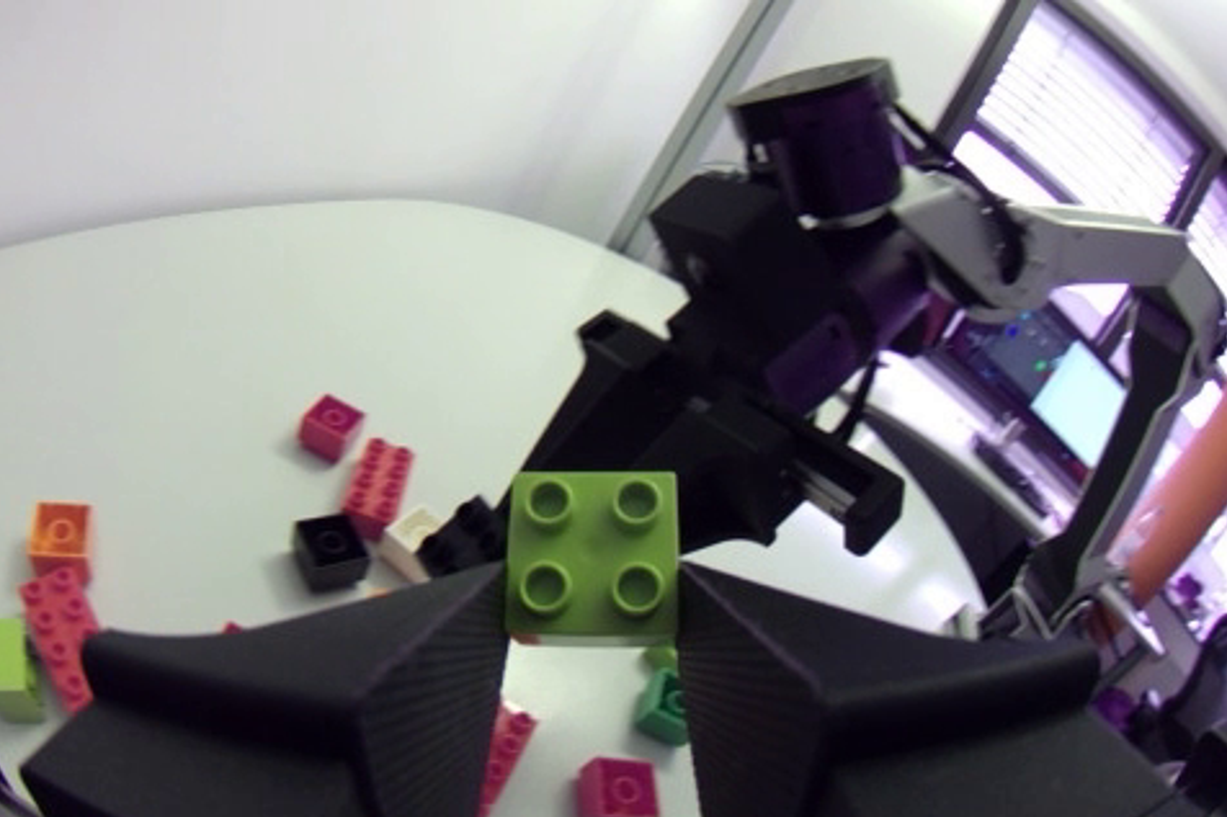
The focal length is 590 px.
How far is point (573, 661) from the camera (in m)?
0.303
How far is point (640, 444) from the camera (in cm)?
24.2
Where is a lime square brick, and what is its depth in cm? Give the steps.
Pixel: (594, 519)
Edges: (591, 641), (594, 471)
Size in pixels = sqrt((594 - 591)^2 + (641 - 471)^2) = 170 px
Real size ≈ 3.2 cm
Depth = focal length * real size / size in pixels = 590 * 3.2 / 170 = 11.1 cm
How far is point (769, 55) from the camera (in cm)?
161.5
